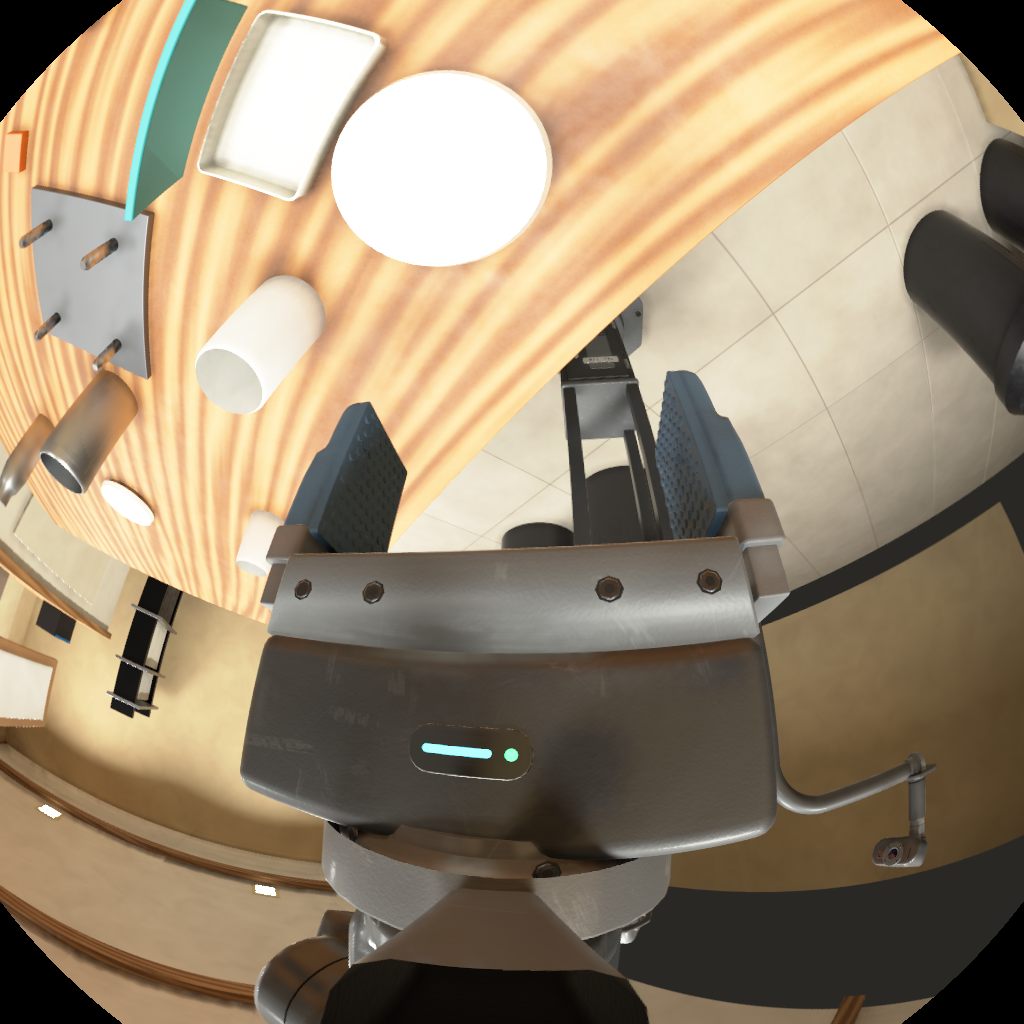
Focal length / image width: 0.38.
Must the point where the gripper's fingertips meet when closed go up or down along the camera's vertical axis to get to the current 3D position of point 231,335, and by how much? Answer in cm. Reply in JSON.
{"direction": "up", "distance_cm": 11.4}

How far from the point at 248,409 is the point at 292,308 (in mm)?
102

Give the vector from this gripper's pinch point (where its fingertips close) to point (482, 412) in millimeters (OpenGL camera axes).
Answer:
(-38, 89, -322)

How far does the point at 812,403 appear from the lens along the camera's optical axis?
1242 mm

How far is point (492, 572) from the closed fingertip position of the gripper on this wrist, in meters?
0.072

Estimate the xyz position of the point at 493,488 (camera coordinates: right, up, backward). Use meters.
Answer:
(-0.087, 0.111, -1.830)

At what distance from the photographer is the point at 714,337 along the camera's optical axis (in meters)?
1.092

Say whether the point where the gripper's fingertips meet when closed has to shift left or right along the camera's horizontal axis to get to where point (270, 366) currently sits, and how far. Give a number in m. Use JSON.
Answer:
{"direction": "left", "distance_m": 0.205}

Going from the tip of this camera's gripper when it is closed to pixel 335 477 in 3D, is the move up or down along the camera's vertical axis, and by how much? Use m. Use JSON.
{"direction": "down", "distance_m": 0.020}

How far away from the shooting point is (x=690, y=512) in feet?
0.313

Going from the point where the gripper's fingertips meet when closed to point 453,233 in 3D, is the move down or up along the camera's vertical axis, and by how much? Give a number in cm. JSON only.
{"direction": "up", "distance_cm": 19.6}

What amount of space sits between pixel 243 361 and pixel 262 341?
8.7cm

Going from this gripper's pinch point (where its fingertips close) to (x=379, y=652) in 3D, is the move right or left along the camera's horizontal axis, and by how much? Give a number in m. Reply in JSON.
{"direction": "left", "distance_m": 0.026}

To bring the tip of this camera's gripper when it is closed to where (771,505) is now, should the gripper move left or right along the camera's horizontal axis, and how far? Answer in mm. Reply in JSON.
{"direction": "right", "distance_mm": 54}

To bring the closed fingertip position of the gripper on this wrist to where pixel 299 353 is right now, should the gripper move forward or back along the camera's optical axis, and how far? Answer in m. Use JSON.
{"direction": "forward", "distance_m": 0.184}

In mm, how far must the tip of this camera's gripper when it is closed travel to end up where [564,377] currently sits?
739

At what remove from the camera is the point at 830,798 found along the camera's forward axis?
32.4 cm

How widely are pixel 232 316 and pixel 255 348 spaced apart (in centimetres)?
5.7

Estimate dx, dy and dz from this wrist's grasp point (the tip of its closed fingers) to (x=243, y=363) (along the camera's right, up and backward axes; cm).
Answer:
(-27.6, 12.2, -18.1)

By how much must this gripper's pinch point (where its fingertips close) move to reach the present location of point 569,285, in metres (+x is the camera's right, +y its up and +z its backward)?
(0.051, 0.179, -0.185)
